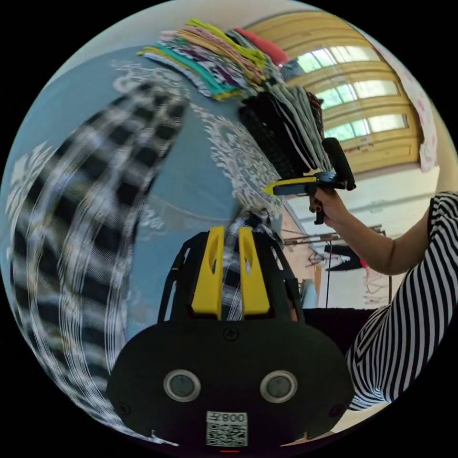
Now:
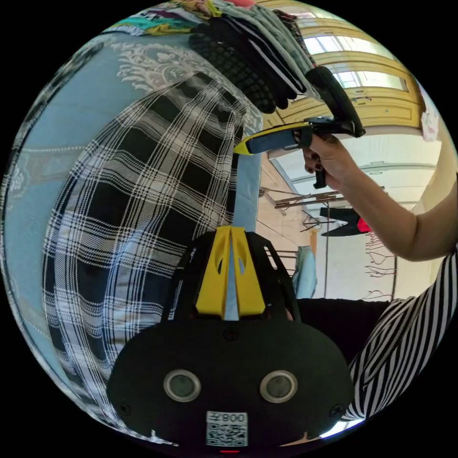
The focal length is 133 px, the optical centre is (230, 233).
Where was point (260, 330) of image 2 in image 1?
on the gripper
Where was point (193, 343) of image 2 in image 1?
on the gripper
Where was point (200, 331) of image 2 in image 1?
on the gripper
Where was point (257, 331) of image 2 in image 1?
on the gripper
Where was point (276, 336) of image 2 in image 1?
on the gripper
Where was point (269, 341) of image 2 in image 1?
on the gripper
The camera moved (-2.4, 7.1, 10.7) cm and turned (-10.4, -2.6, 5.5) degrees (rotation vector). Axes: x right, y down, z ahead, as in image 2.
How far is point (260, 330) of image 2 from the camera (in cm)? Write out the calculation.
Match in image 1: it moves with the camera, so can't triangulate
Depth ≈ 4.8 cm
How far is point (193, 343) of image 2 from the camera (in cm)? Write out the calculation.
Match in image 1: it moves with the camera, so can't triangulate
Depth ≈ 4.3 cm
